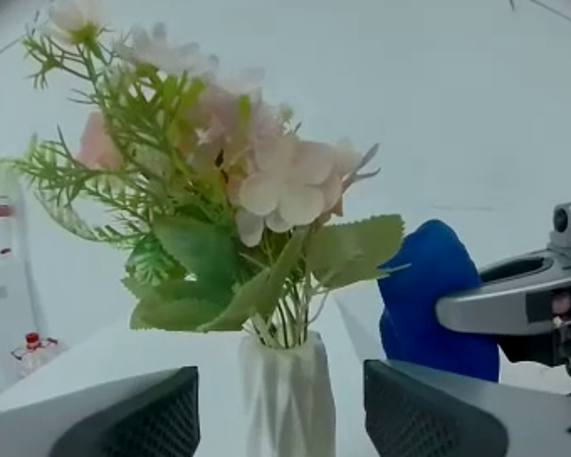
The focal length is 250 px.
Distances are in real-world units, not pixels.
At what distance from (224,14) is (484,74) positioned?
40.99 inches

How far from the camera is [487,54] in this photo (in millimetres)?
739

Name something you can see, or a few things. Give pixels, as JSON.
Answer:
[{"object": "white faceted vase", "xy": [291, 429]}]

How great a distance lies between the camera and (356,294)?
2.795 feet

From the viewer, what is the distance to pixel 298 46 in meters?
0.843

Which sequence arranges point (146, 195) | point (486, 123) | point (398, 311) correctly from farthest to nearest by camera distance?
1. point (486, 123)
2. point (398, 311)
3. point (146, 195)

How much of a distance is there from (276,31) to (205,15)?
323 mm

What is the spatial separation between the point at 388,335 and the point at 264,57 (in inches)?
39.44

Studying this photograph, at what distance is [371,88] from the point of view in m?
0.823

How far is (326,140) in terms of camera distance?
84.7cm

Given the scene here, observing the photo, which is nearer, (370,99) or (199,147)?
(199,147)

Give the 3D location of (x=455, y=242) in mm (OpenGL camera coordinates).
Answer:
(132, -10, -176)

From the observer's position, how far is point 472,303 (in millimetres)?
135

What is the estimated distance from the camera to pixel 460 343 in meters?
0.150

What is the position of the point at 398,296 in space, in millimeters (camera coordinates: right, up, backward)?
(85, -50, -177)

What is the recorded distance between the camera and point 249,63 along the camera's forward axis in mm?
870

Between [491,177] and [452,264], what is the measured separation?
2.982 feet
